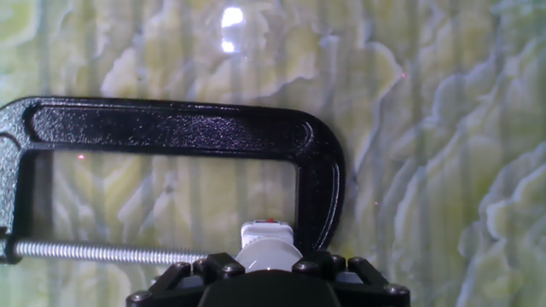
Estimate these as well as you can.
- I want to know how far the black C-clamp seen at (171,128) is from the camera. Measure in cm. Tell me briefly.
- Around 31.5cm.
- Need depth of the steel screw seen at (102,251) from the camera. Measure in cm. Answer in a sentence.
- It's roughly 30.2cm from the lens.
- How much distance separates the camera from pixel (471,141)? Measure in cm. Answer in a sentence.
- The camera is 34.7cm from pixel (471,141).
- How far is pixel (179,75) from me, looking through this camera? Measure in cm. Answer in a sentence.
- Its depth is about 33.1cm.
